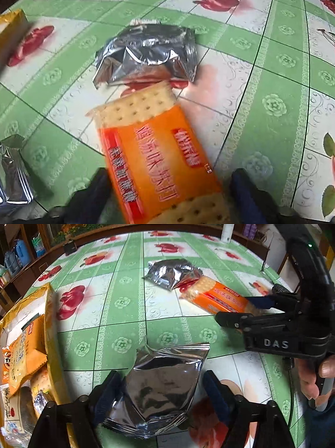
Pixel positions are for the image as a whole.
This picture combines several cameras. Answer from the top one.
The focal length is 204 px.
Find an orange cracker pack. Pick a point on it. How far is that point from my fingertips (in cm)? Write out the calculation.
Where the fingertips would meet: pixel (172, 173), depth ≈ 12.9 cm
Orange cracker pack: pixel (175, 180), depth ≈ 10.3 cm
Ahead = object depth - fingertip depth = 10.3 - 12.9 = -2.6 cm
Right of the fingertips ≈ 0.2 cm
Down from the fingertips ≈ -0.3 cm
Distance = √(ahead² + right² + down²) = √((-2.6)² + 0.2² + (-0.3)²) = 2.6 cm
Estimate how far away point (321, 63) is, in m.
0.180
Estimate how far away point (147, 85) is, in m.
0.164
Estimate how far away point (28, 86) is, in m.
0.176
